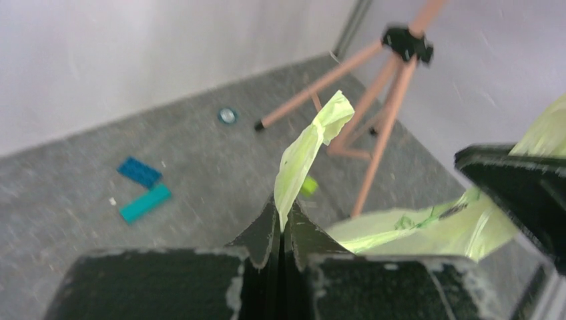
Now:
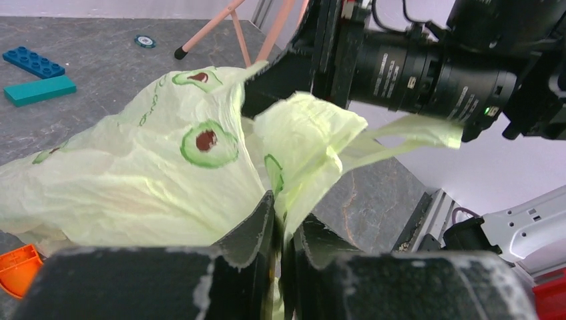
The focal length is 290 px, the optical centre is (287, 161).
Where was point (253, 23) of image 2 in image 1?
[334, 54]
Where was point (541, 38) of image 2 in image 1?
moved
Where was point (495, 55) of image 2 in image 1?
moved
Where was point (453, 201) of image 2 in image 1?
out of view
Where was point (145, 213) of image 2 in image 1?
out of view
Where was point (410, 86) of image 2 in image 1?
moved
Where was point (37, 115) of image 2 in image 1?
[144, 232]
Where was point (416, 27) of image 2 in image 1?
moved
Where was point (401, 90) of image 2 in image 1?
moved
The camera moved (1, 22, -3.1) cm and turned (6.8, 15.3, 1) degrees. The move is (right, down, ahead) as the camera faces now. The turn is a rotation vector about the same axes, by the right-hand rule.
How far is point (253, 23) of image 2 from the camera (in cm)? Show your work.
In image 1: (334, 54)
Lens distortion: small
Corrected for the turn = (334, 54) rotated by (-6.8, -15.3, -1) degrees = (254, 92)
Shift in y = 92 − 23 = 69 px
Pixels from centre = 92 − 161 = -69 px
Depth = (focal length × move down − pixels from centre × move ahead) / shift = (290 × 22 − (-69) × (-3.1)) / 69 = (6380 − 213.9) / 69 = 6166.1 / 69 = 89.4 cm
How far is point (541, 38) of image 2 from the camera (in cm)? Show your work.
In image 1: it moved, so can't triangulate
Depth ≈ 16.9 cm
